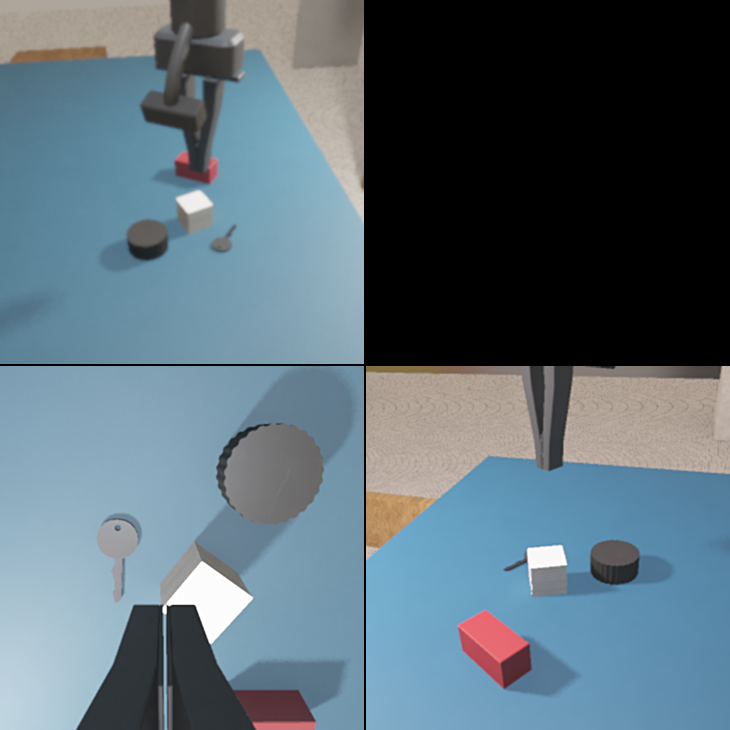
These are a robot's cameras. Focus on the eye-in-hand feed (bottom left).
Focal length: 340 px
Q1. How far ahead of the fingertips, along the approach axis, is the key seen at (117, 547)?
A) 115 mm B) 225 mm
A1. A

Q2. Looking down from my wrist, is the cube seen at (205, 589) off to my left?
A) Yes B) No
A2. B

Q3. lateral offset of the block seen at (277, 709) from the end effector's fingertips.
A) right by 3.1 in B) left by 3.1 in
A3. A

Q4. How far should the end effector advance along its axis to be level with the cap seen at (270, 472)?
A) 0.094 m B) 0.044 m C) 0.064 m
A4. A

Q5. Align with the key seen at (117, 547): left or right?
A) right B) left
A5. B

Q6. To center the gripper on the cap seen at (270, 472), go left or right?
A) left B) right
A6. B

